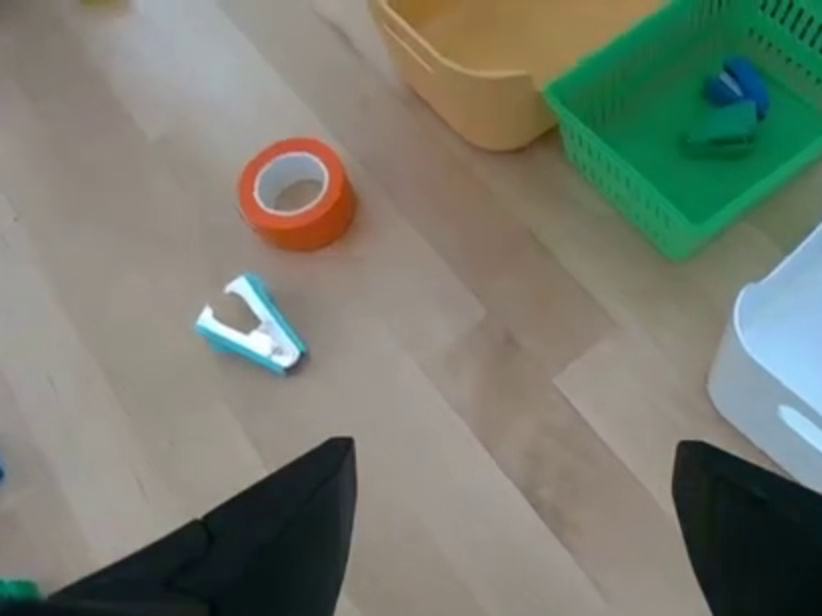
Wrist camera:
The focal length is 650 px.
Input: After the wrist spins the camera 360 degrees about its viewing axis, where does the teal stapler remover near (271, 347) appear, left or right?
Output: Left.
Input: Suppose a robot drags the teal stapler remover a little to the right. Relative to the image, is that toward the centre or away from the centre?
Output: Toward the centre.
